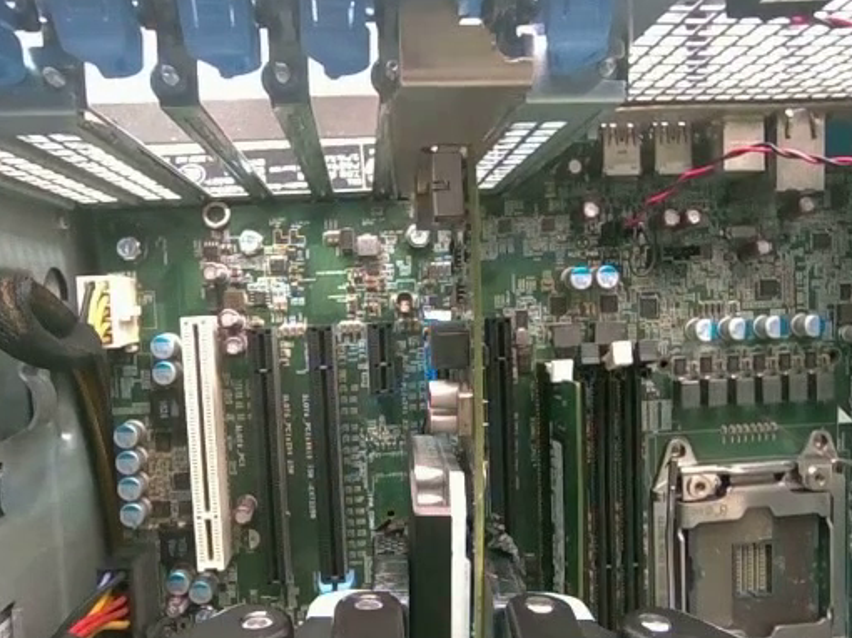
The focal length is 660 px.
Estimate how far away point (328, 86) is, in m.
0.123
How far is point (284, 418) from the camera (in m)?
0.233
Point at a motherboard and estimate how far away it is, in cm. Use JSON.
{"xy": [294, 291], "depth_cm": 23.1}
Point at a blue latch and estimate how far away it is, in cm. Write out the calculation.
Position in the image: (211, 27)
Opposite edges: (182, 29), (252, 15)
Size in the image = √((252 - 182)² + (29 - 15)²) = 71 px
Physical size ≈ 1.2 cm
Distance = focal length · physical size / size in the image = 660 · 1.2 / 71 = 11.2 cm
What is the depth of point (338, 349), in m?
0.233
